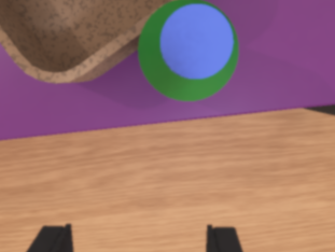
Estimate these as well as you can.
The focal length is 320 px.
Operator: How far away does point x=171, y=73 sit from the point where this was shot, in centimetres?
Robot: approx. 15.5 cm
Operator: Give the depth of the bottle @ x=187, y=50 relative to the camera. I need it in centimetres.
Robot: approx. 13.3 cm
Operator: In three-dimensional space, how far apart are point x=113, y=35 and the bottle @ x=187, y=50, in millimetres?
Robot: approx. 152 mm
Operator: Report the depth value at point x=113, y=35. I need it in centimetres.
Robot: approx. 26.8 cm
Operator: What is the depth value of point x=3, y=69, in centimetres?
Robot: approx. 27.4 cm
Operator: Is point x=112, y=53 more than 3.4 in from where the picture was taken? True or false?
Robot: true
